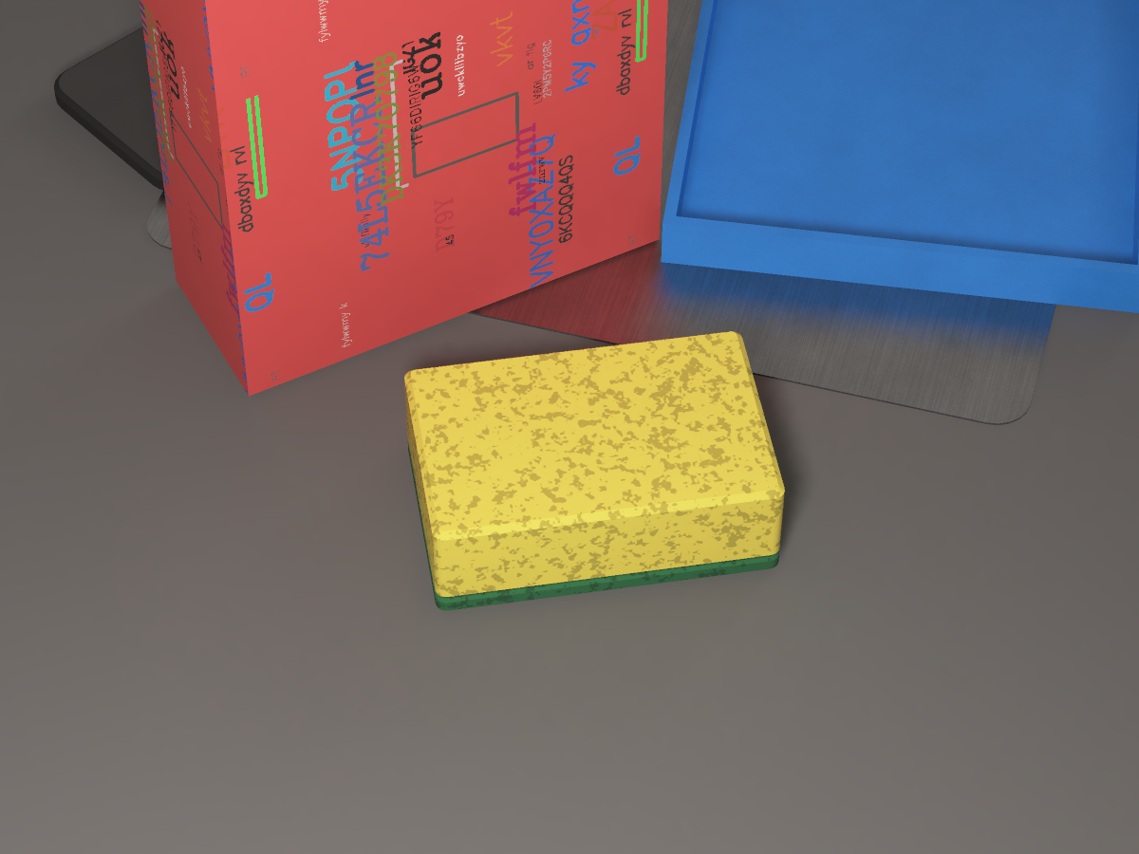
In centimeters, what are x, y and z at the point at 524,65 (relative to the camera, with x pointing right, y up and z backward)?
(-1.4, 11.5, -98.9)

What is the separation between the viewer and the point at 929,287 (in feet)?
3.501

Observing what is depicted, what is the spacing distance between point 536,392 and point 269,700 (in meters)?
0.130

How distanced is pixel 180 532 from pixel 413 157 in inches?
5.58

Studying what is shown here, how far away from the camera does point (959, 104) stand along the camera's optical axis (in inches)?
44.33

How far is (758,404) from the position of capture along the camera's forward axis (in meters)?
0.985

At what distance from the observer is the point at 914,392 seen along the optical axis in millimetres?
1037

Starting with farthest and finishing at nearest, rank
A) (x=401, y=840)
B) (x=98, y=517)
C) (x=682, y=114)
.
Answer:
(x=682, y=114) > (x=98, y=517) > (x=401, y=840)

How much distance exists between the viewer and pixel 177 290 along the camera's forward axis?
1.068m

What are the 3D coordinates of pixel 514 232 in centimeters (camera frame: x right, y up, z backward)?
(-1.8, 6.6, -104.3)

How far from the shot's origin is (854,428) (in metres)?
1.027

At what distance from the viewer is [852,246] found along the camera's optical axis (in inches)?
41.64

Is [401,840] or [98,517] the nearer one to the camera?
[401,840]

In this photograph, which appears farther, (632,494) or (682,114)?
(682,114)

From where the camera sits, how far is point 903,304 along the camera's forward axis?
3.491 ft

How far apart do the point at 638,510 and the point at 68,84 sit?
0.303 meters

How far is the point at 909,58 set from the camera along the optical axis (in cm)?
114.2

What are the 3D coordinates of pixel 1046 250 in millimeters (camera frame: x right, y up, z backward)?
(166, 62, -1077)

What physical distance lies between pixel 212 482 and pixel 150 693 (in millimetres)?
86

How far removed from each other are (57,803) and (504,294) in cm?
24.6

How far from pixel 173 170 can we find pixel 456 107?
9.9cm

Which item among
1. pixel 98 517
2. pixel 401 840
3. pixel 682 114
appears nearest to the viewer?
pixel 401 840
